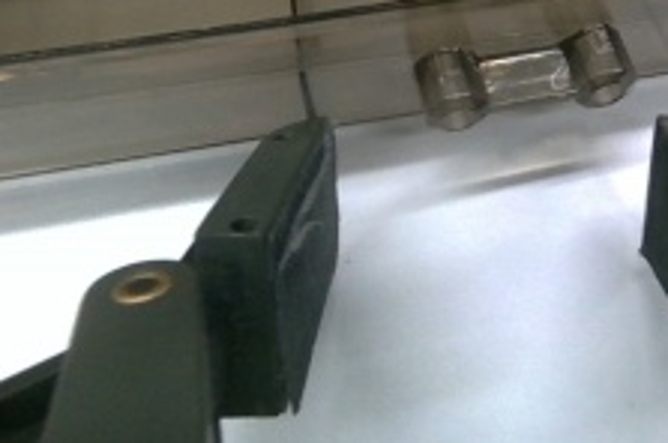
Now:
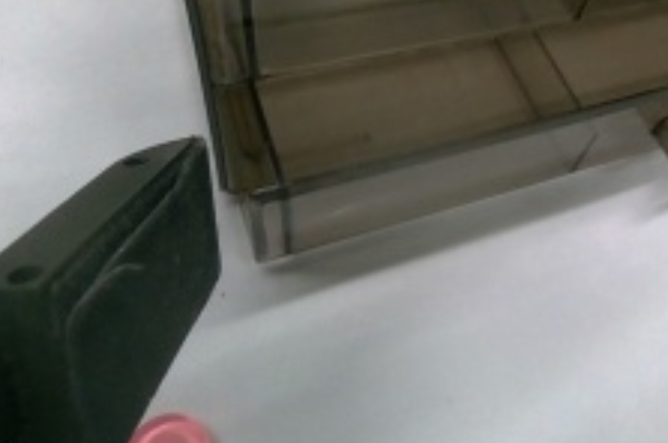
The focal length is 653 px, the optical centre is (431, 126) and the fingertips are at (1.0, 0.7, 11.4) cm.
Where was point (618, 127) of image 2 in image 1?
[367, 66]
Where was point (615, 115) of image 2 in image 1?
[349, 41]
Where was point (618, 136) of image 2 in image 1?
[368, 81]
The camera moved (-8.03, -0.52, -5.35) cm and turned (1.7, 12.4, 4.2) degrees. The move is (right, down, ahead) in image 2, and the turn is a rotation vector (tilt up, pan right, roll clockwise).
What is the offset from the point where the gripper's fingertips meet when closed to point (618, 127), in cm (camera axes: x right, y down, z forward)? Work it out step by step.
Match in image 1: (367, 66)
Lens distortion: small
With the camera's turn undone = (367, 66) rotated by (-1.7, -12.4, -4.2) degrees = (215, 94)
Disparity in x = 215 − 618 = -403 px
Pixels from centre = 215 − 431 = -216 px
Depth = (focal length × move right − pixels from centre × move ahead) ÷ disparity = (653 × (-8.03) − (-216) × (-5.35)) ÷ (-403) = (-5243.59 − 1155.6) ÷ (-403) = -6399.19 ÷ (-403) = 15.9 cm
Right of the camera = (x − centre x) × depth ÷ focal length = (618 − 431) × 15.9 ÷ 653 = 4.6 cm
Down from the camera = (y − centre y) × depth ÷ focal length = (127 − 126) × 15.9 ÷ 653 = 0.0 cm
From the fingertips = (right, down, depth) − fingertips = (4.6, 0.0, 15.9) − (1.0, 0.7, 11.4) = (3.6, -0.7, 4.5) cm
Would closing now pinch that exact spot? no
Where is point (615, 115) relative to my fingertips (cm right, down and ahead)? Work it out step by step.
Match in image 1: (349, 41)
Lens distortion: small
With the camera's turn undone = (349, 41) rotated by (-1.7, -12.4, -4.2) degrees = (194, 69)
Disparity in x = 194 − 615 = -421 px
Pixels from centre = 194 − 431 = -237 px
Depth = (focal length × move right − pixels from centre × move ahead) ÷ disparity = (653 × (-8.03) − (-237) × (-5.35)) ÷ (-421) = (-5243.59 − 1267.95) ÷ (-421) = -6511.54 ÷ (-421) = 15.5 cm
Right of the camera = (x − centre x) × depth ÷ focal length = (615 − 431) × 15.5 ÷ 653 = 4.4 cm
Down from the camera = (y − centre y) × depth ÷ focal length = (115 − 126) × 15.5 ÷ 653 = -0.3 cm
From the fingertips = (right, down, depth) − fingertips = (4.4, -0.3, 15.5) − (1.0, 0.7, 11.4) = (3.4, -1.0, 4.1) cm
Would closing now pinch that exact spot? no
